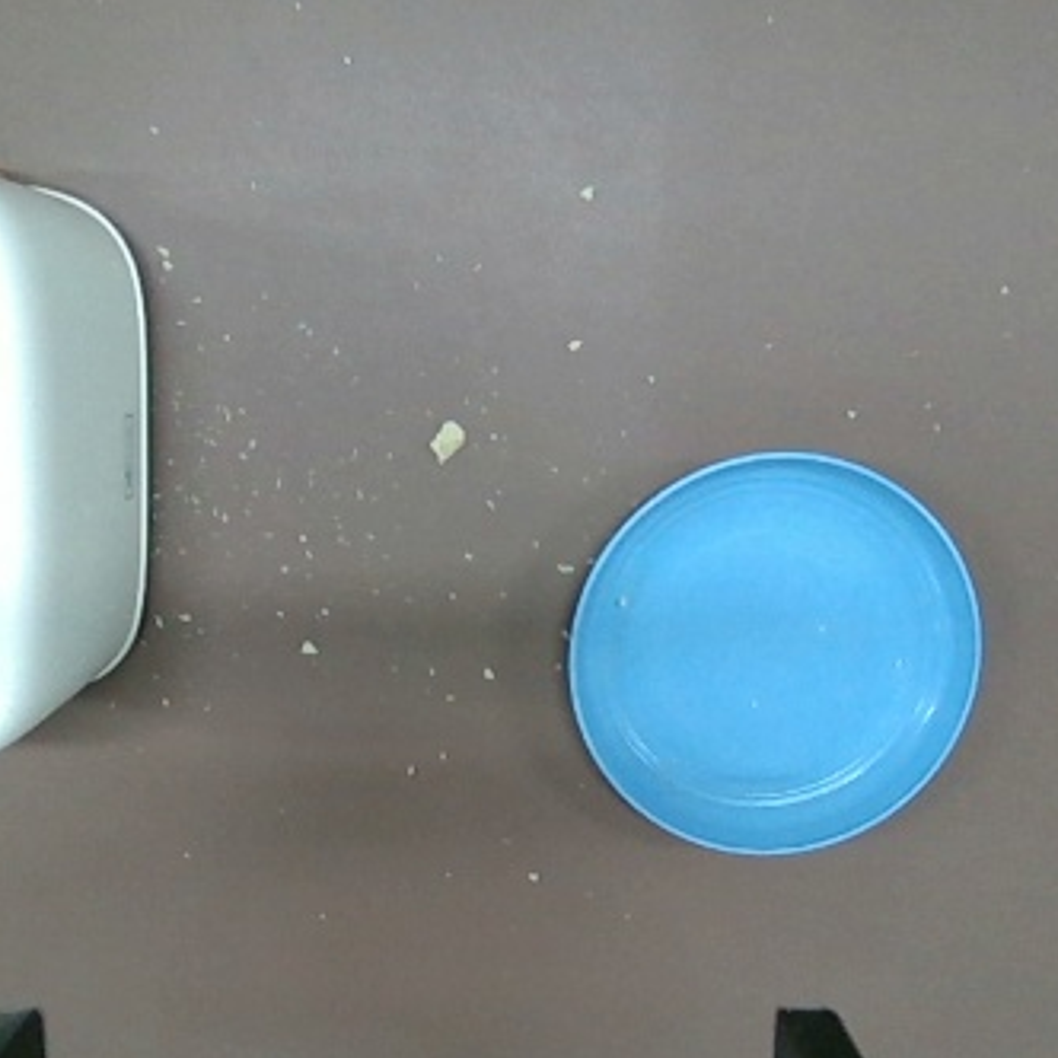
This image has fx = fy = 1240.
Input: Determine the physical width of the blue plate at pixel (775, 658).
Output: 0.198m
